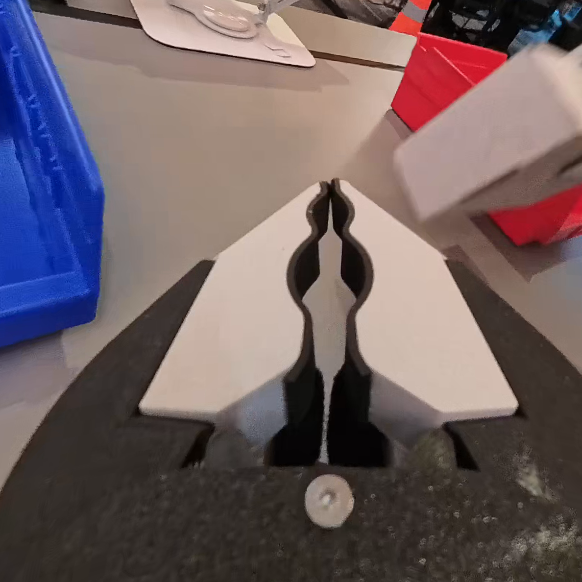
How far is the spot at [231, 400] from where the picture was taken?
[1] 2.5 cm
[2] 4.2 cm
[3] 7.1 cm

3

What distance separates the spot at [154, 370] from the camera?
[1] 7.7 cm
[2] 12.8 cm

1

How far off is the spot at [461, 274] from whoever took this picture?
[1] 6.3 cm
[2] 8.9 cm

2

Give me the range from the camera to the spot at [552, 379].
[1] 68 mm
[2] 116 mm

1

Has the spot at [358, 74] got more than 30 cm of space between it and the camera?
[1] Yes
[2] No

1

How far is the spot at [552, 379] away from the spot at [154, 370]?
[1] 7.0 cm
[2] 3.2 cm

1

